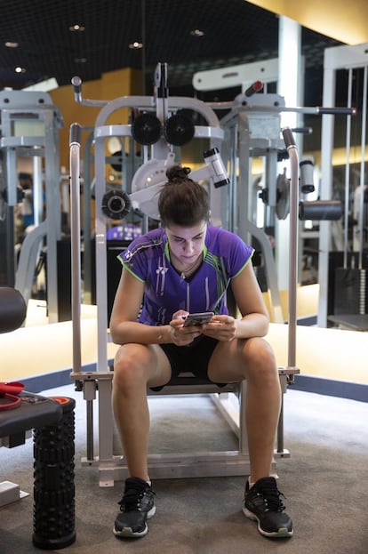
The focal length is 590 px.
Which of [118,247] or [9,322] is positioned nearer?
[9,322]

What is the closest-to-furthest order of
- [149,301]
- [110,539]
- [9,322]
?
[9,322] < [110,539] < [149,301]

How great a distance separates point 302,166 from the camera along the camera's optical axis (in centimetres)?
386

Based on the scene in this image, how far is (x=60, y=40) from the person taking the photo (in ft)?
15.4

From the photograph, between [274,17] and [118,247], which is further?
[274,17]

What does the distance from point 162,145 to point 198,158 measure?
10.1 feet

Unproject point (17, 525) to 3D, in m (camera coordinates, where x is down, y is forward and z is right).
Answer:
(0.79, 1.89, -0.53)

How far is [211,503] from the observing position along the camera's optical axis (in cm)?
207

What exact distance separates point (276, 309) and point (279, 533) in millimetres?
2532

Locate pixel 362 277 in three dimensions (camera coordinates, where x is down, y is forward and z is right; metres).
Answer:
(0.00, 4.43, 1.34)

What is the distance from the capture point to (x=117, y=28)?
16.1ft

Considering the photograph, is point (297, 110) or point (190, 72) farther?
point (190, 72)

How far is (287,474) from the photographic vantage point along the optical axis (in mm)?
2338

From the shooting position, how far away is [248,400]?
6.42 ft

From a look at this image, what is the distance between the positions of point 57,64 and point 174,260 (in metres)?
3.14

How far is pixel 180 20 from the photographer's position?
5.00m

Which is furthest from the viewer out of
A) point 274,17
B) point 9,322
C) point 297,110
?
point 274,17

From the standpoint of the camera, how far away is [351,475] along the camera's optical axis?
91.4 inches

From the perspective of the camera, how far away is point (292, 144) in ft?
8.07

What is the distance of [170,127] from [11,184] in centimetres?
178

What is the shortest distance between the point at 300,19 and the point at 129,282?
3.40 metres

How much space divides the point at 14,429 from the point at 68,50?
13.1 feet

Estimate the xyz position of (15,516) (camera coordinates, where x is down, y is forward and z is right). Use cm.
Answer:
(79, 195, -56)
